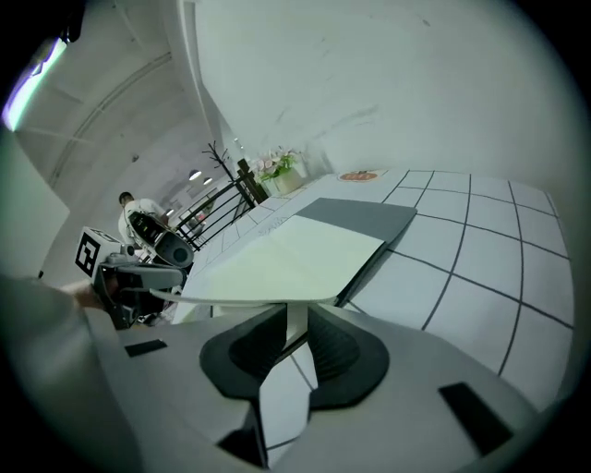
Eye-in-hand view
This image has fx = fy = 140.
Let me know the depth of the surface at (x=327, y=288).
About 0.129 m
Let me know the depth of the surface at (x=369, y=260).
About 0.131 m
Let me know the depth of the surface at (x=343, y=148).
About 0.358 m
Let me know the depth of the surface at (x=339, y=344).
About 0.067 m
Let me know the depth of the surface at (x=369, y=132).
About 0.260 m
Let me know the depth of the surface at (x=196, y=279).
About 0.336 m
